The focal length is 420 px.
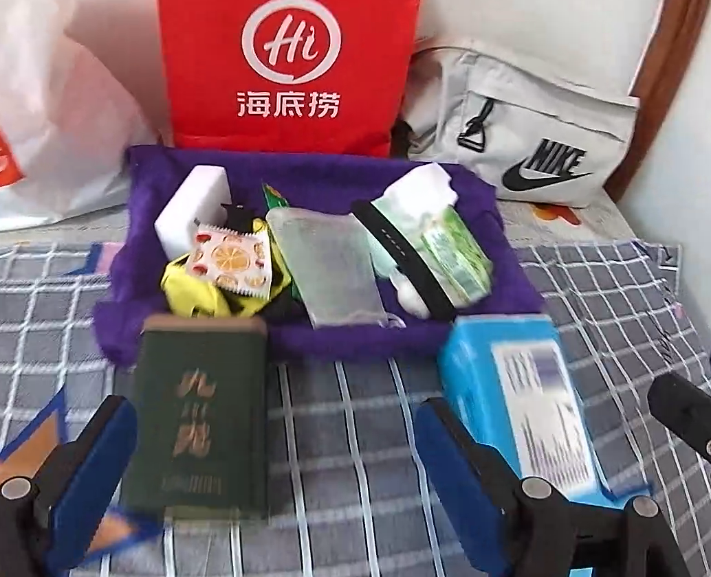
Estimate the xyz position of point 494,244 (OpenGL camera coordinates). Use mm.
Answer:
(138, 42, -403)

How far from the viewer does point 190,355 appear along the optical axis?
9.11 inches

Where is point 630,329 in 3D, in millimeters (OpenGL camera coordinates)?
(326, -46, -418)

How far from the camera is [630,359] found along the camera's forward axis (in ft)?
1.266

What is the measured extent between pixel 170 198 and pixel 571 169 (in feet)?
1.530

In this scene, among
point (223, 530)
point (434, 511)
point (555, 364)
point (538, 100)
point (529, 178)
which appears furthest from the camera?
point (529, 178)

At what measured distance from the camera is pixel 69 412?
241mm

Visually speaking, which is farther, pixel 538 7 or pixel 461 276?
pixel 538 7

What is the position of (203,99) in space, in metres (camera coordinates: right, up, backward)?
(-0.136, 0.179, -0.350)

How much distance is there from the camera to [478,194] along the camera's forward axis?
432 mm

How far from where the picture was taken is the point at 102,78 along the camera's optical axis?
28.5 centimetres

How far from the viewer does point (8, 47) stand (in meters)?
0.182

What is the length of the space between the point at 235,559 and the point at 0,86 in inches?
14.32

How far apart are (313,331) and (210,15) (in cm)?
27.2

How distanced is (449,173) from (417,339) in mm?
222

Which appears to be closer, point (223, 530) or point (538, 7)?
point (223, 530)

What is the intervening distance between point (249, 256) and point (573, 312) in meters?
0.328

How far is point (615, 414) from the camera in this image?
333 millimetres

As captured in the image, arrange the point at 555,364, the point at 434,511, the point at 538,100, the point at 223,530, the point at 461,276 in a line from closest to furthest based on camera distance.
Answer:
the point at 223,530 < the point at 434,511 < the point at 555,364 < the point at 461,276 < the point at 538,100

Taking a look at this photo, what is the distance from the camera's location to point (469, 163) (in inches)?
17.90

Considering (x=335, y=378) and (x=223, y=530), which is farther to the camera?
(x=335, y=378)

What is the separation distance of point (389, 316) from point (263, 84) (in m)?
0.236

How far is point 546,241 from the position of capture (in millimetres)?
475
